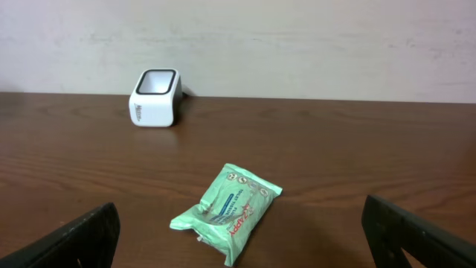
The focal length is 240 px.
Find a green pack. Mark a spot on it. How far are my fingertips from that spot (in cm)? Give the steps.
Where the fingertips would meet: pixel (235, 221), depth ≈ 9.5 cm
Green pack: pixel (224, 218), depth ≈ 25.7 cm
Ahead = object depth − fingertip depth = 25.7 − 9.5 = 16.2 cm
Right of the fingertips ≈ -1.2 cm
Down from the fingertips ≈ 5.6 cm
Total distance = √(ahead² + right² + down²) = √(16.2² + (-1.2)² + 5.6²) = 17.2 cm
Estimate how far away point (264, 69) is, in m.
0.575
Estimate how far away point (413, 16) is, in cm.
48.6
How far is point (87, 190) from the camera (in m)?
0.342
